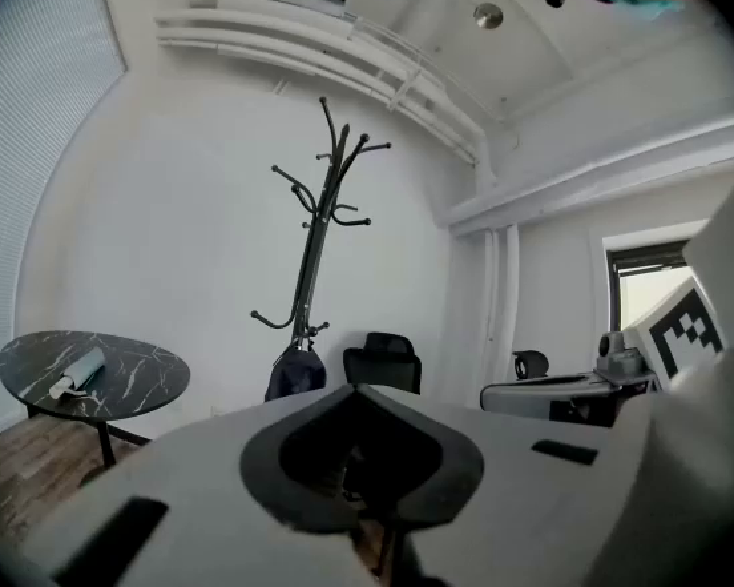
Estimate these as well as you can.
Prompt: In this photo, does the spot at pixel (249, 228) lie less than 20 inches from the point the shot was taken from? Write 1 for yes and 0 for no.
Response: 0

Prompt: In this photo, does the spot at pixel (399, 160) lie less than 34 inches from the point the shot was taken from? Write 1 for yes and 0 for no.
Response: 0

Prompt: In this photo, does the spot at pixel (214, 222) lie less than 60 inches from the point the shot was taken from? Write 1 for yes and 0 for no.
Response: 1

Prompt: In this photo, does the spot at pixel (229, 234) lie less than 20 inches from the point the shot was taken from? Write 1 for yes and 0 for no.
Response: 0

Prompt: In this photo, does the spot at pixel (468, 188) lie less than 100 inches from the point the shot was taken from? Write 1 for yes and 0 for no.
Response: 1

